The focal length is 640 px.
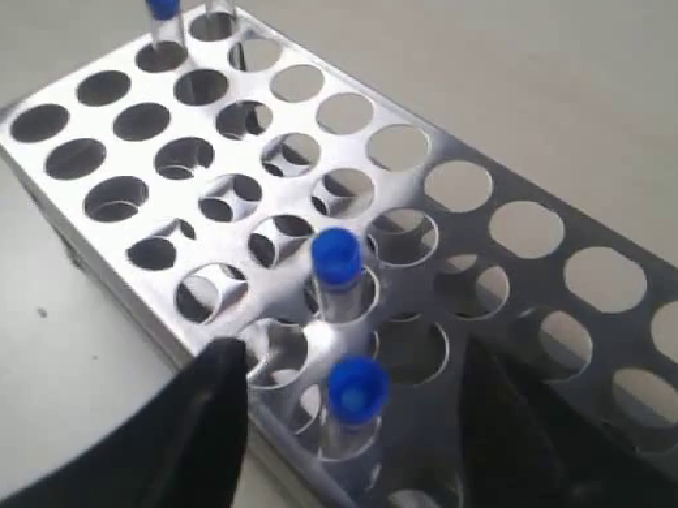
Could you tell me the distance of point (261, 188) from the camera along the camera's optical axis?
0.691ft

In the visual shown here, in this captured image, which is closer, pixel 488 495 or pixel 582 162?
pixel 488 495

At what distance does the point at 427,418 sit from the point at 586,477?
3.38 inches

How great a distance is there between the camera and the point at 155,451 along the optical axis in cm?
8.1

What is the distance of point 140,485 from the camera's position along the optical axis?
7.3cm

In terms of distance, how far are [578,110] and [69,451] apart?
11.37 inches

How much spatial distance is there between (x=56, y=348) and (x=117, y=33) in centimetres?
22.8

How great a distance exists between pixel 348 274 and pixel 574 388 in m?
0.06

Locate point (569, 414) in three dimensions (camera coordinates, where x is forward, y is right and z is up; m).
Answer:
(0.090, 0.032, -0.022)

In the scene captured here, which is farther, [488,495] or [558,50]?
[558,50]

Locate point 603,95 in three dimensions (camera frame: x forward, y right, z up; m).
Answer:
(0.347, 0.145, 0.087)

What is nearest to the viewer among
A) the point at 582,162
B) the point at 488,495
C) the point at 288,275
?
the point at 488,495

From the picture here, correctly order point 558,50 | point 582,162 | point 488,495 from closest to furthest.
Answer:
point 488,495, point 582,162, point 558,50

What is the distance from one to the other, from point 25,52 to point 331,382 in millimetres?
367

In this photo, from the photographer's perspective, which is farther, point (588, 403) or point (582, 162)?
point (582, 162)

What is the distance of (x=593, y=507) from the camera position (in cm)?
6.9

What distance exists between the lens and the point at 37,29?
419 millimetres

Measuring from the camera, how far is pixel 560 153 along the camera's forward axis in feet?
1.06

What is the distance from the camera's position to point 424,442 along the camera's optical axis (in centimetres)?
15.6

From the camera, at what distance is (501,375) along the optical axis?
0.10 metres

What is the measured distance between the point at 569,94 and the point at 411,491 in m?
0.27

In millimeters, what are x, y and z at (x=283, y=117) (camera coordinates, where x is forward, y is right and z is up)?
(229, -20, 49)

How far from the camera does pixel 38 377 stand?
0.878 ft
